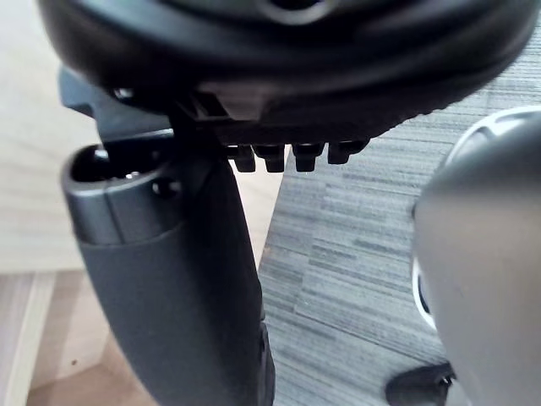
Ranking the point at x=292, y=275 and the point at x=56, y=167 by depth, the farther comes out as the point at x=292, y=275.
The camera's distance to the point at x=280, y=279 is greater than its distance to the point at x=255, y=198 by 3.8 inches.
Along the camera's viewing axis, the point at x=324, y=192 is 23.7 inches out.
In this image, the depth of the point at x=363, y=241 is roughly 22.0 inches.
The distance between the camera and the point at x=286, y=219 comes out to 24.6 inches.
